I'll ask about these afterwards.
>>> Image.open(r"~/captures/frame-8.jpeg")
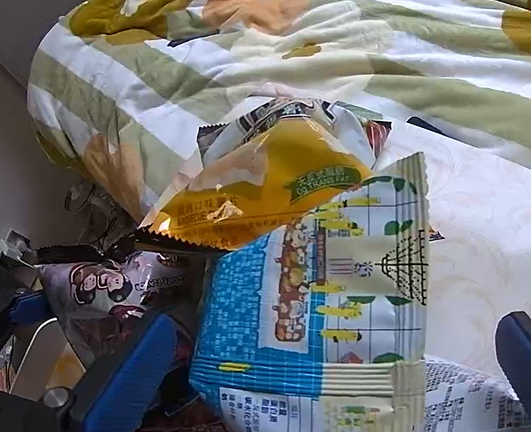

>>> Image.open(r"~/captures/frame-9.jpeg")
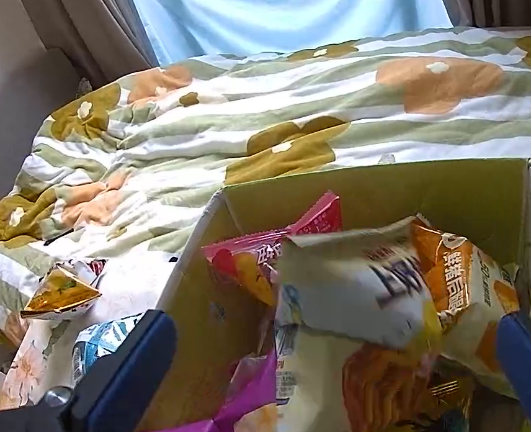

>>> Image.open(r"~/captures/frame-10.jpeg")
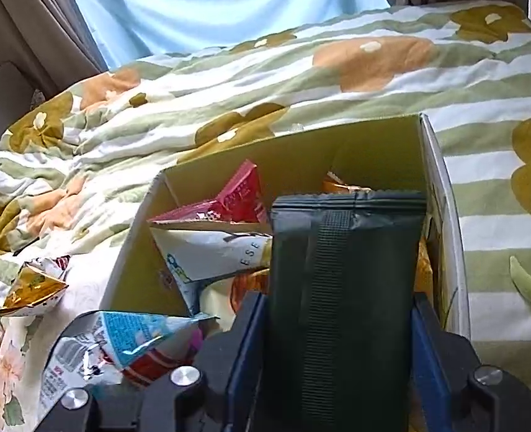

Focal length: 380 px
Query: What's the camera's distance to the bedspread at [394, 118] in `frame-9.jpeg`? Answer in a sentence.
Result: The camera's distance to the bedspread at [394, 118] in `frame-9.jpeg` comes out to 77.1 cm.
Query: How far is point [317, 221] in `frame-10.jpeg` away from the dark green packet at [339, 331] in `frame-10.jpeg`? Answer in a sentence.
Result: Going straight from point [317, 221] in `frame-10.jpeg` to the dark green packet at [339, 331] in `frame-10.jpeg` covers 3.7 cm.
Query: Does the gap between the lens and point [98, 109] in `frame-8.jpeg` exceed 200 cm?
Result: No
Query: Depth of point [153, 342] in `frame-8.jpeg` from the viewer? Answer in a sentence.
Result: The z-distance from the camera to point [153, 342] in `frame-8.jpeg` is 10.0 cm.
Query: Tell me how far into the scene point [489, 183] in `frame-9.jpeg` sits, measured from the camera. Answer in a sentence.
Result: The depth of point [489, 183] in `frame-9.jpeg` is 22.7 cm.
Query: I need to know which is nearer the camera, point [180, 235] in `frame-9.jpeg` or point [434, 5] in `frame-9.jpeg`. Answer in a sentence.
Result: Of point [180, 235] in `frame-9.jpeg` and point [434, 5] in `frame-9.jpeg`, the lower depth value goes to point [180, 235] in `frame-9.jpeg`.
